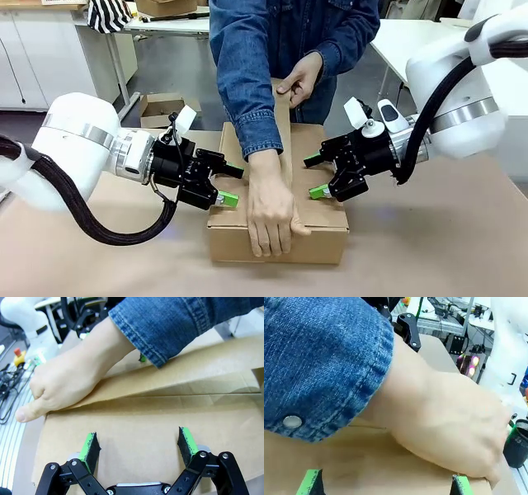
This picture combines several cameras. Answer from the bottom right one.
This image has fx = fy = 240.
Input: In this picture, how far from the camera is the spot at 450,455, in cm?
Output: 16.7 centimeters
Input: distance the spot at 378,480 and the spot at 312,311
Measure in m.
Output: 0.118 meters
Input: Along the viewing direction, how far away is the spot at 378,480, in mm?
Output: 160 millimeters
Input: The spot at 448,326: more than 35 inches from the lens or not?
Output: yes
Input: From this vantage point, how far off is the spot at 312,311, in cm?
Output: 10.4 centimeters
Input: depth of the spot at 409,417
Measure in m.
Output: 0.157 meters
